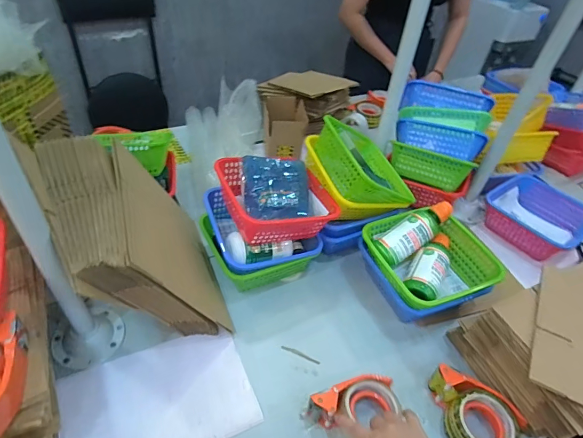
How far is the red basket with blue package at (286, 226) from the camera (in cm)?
83.2
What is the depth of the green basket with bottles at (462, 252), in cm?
81.3
